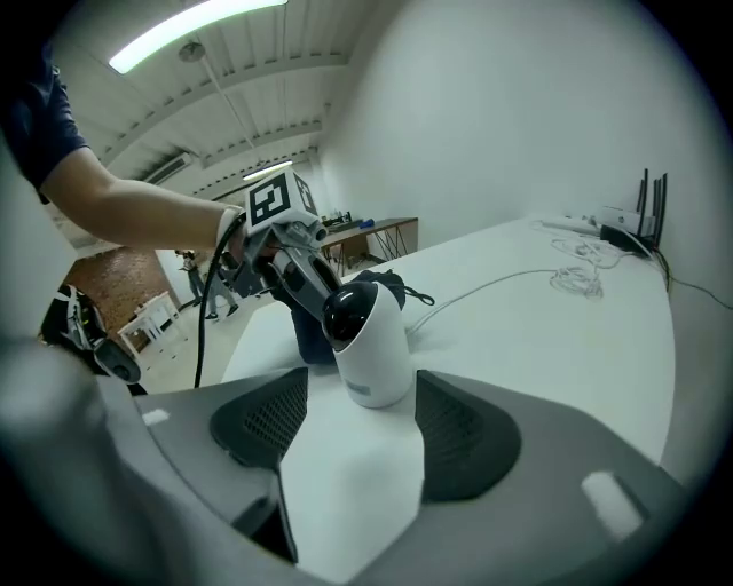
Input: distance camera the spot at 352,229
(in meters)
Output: 1.757
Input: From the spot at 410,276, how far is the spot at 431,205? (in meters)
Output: 1.103
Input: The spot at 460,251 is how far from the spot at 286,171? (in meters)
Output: 0.454
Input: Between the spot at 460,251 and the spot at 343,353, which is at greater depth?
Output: spot at 460,251
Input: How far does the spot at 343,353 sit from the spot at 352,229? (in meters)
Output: 1.767
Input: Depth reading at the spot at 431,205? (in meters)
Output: 1.212
